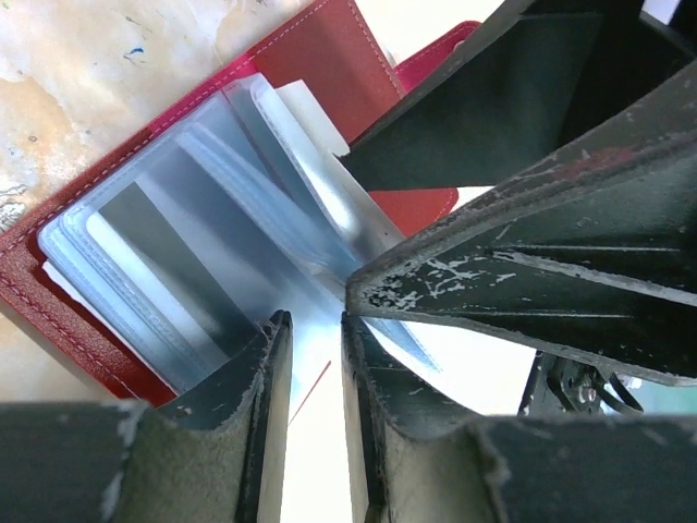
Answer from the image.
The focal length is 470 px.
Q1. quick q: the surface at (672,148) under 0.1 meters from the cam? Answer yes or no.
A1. yes

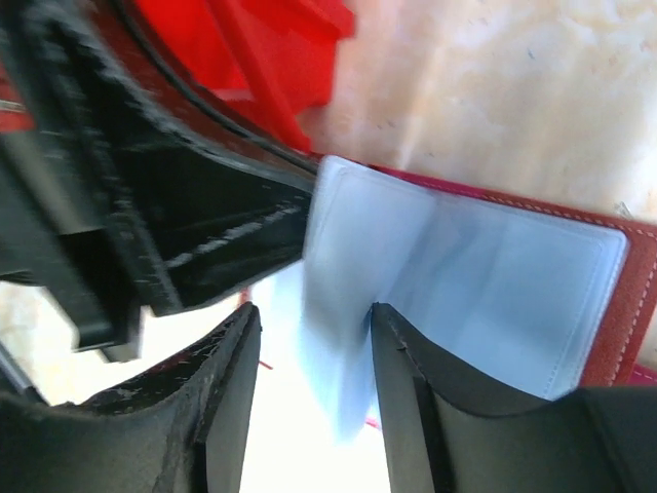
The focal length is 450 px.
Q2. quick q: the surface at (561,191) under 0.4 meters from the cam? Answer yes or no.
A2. yes

